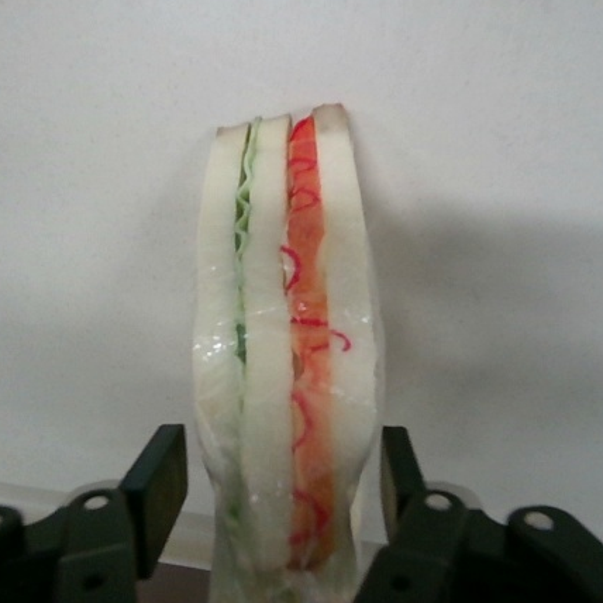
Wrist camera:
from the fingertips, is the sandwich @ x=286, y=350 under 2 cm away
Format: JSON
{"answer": false}

